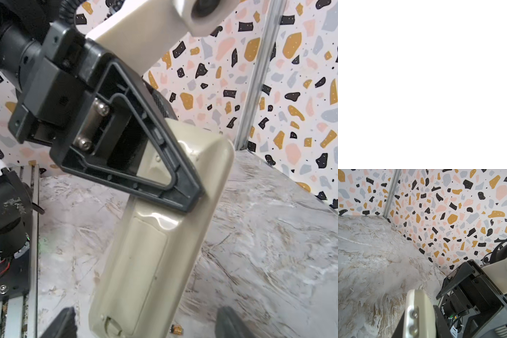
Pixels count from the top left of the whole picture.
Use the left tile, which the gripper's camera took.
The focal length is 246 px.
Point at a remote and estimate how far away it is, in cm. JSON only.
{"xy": [150, 266], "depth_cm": 13.0}
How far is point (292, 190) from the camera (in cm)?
69.8
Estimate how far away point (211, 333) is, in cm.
36.8
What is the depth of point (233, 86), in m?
0.83
